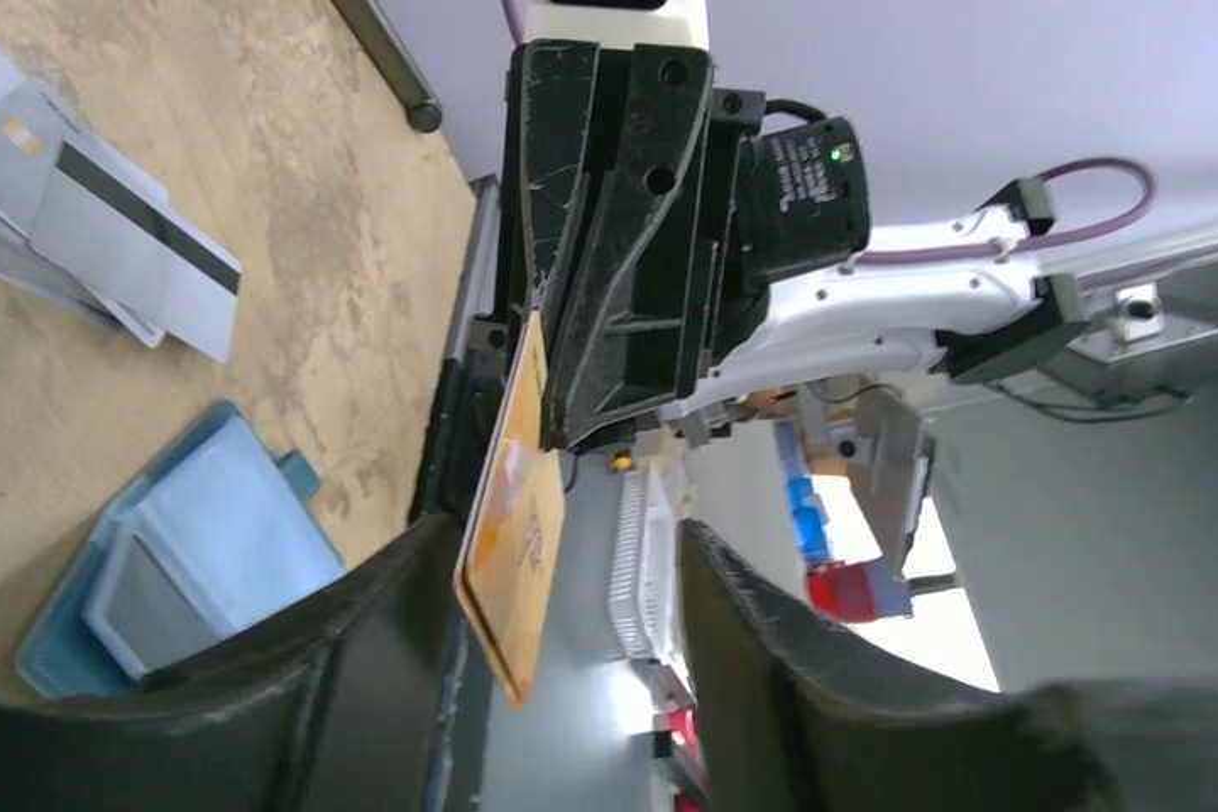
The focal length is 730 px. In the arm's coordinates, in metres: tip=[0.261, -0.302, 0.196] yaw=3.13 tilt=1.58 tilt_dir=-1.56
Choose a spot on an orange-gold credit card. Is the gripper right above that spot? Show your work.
Orange-gold credit card: at (513, 506)
Spot straight below the gripper: (529, 539)
Error right in the picture ≈ -0.016 m
Error up in the picture ≈ -0.004 m
Picture right, in the arm's axes = (cos(yaw), sin(yaw)) = (cos(3.13), sin(3.13)) = (-1.000, 0.012)
Picture up, in the arm's axes = (-sin(yaw), cos(yaw)) = (-0.012, -1.000)
Move = error right × picture right + error up × picture up = -0.016 × (-1.000, 0.012) + (-0.004) × (-0.012, -1.000) = (0.016, 0.004) m
New position = tip + move = (0.261, -0.302) + (0.016, 0.004) = (0.277, -0.298) m
Length of the move = √(0.016² + 0.004²) = 0.016 m
Lined up (within 0.02 m)? 0.016 < 0.02, so yes
